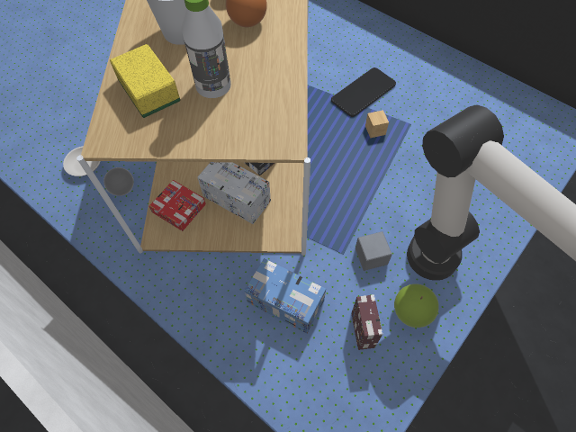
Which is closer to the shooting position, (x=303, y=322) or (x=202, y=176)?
(x=303, y=322)

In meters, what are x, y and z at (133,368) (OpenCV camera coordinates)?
(-0.538, 0.532, 1.667)

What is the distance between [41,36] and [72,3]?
14.2 centimetres

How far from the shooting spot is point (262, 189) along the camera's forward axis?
909mm

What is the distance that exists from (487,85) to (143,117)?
833mm

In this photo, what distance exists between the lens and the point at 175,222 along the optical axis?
92.9 cm

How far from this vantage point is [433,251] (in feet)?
2.700

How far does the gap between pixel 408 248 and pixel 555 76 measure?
1.829 feet

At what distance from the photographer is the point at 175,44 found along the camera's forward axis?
0.782 meters

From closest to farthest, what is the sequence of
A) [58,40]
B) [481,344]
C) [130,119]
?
[130,119] < [58,40] < [481,344]

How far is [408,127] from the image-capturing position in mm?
1080

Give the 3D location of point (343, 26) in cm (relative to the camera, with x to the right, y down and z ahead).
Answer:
(14.5, -49.6, 125.1)

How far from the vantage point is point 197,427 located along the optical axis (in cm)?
157.0

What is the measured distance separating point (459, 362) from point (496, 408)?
7.00 inches

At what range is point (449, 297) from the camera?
0.883 meters

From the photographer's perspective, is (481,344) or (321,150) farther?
(481,344)

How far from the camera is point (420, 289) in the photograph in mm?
822
